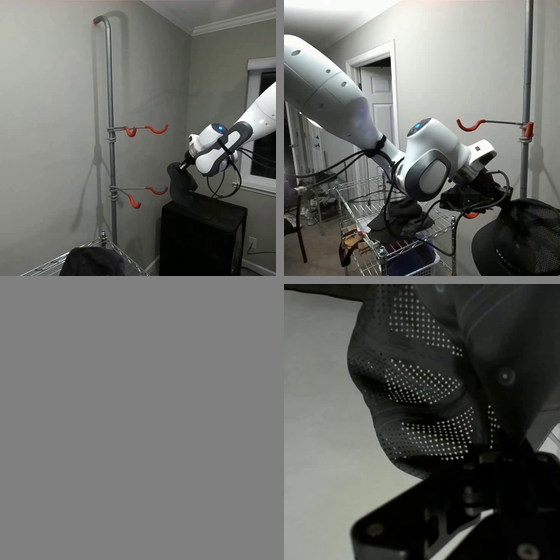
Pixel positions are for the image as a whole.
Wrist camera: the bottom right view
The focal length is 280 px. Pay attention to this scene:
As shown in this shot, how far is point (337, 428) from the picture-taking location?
2.858 ft

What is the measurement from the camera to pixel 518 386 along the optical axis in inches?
5.66

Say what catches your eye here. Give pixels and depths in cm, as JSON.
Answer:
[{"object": "cap", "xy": [528, 334], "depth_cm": 13.6}]

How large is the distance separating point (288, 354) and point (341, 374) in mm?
247

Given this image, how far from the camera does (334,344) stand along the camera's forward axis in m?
1.054

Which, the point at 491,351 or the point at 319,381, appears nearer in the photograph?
the point at 491,351

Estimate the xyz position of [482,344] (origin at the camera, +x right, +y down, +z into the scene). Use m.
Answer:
(0.031, -0.041, 0.145)

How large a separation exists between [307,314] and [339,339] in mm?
219

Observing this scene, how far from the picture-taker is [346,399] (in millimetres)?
918

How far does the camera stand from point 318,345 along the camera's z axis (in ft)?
3.502

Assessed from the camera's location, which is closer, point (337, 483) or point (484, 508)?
point (484, 508)

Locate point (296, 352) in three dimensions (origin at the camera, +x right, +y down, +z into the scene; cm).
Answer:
(-44.1, -24.8, 107.4)

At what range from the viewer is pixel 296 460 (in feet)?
2.779

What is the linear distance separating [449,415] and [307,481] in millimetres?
721

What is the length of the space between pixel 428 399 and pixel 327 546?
2.123 ft

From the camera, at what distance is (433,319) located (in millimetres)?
164

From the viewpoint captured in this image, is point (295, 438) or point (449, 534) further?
point (295, 438)

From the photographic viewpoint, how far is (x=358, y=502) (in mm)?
741
